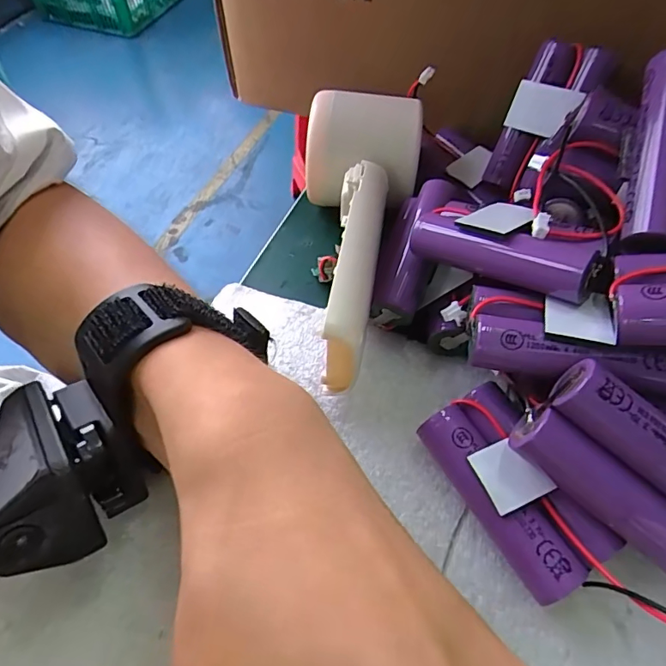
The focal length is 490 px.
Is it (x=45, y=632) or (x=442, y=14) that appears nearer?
(x=45, y=632)

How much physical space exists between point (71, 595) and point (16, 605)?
0.059 ft

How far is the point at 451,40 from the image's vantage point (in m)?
0.33

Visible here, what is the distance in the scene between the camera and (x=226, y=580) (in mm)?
102

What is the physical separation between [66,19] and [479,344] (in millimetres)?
2365

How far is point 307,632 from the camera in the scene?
9.5 centimetres

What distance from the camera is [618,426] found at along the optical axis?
14.0 centimetres

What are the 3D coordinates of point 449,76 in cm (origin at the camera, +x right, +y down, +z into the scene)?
(9.2, -20.2, 38.8)

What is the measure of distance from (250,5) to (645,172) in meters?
0.23

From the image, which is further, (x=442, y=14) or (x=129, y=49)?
(x=129, y=49)

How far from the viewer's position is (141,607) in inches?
6.26

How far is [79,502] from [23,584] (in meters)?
0.05

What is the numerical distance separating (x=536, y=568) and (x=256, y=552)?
3.69 inches

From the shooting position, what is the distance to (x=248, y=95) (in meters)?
0.33

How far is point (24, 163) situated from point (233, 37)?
154 millimetres

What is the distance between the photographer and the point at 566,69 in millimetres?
226

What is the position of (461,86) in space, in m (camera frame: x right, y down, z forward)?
(0.104, -0.201, 0.400)

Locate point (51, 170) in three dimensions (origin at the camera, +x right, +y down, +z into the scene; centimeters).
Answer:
(-13.2, -7.6, 23.0)

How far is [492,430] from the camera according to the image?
169 millimetres

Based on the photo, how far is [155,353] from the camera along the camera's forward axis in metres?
0.14

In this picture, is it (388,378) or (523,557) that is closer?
(523,557)

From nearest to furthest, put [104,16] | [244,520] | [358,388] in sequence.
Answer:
[244,520]
[358,388]
[104,16]

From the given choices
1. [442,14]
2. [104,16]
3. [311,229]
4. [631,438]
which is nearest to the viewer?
[631,438]
